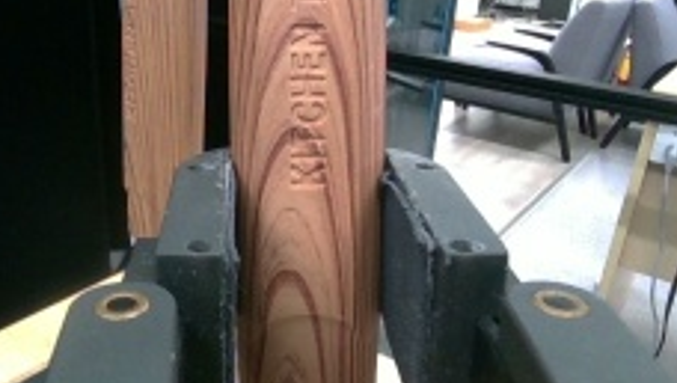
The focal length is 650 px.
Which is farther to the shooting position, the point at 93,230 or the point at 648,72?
the point at 648,72

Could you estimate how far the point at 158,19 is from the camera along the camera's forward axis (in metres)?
0.143

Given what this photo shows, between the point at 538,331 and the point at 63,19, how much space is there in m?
1.309

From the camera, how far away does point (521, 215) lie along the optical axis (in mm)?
2546

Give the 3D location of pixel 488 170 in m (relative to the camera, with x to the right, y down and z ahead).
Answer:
(0.657, -0.093, 2.966)

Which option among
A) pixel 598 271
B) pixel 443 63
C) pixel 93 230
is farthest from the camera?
pixel 598 271

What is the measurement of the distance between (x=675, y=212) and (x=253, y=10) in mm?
1526

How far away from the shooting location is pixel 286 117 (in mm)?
92

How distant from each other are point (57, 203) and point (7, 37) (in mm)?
360

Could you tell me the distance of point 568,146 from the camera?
10.972 ft

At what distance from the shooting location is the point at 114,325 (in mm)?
66

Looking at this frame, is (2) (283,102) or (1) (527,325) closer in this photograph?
(1) (527,325)

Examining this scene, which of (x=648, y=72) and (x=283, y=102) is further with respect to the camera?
(x=648, y=72)

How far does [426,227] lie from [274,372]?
0.032 metres

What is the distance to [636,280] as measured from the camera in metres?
1.552

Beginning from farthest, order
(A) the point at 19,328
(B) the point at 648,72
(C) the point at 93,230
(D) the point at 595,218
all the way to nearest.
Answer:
(B) the point at 648,72 > (D) the point at 595,218 > (C) the point at 93,230 > (A) the point at 19,328

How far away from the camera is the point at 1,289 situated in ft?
4.114

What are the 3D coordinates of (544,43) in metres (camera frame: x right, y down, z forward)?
(1.020, -0.744, 3.347)

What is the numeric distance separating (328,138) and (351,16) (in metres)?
0.018

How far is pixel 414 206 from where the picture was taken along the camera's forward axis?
0.287 feet

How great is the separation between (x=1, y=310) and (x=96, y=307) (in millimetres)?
1396

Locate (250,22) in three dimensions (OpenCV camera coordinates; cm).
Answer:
(-1.3, -2.5, 9.3)

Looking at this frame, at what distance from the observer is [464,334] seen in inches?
3.13
